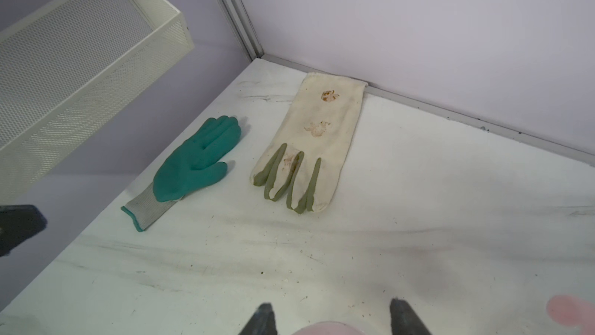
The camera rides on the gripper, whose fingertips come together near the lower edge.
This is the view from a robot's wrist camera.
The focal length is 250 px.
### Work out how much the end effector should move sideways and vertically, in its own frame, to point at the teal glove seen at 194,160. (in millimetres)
236 millimetres to the left / 84 millimetres down

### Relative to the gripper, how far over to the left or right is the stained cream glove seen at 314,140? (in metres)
0.030 metres to the left

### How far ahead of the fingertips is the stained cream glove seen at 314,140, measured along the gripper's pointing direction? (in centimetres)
32.1 centimetres

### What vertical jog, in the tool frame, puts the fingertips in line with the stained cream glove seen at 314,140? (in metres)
0.049 metres down

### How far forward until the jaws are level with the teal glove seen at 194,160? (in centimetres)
32.6 centimetres

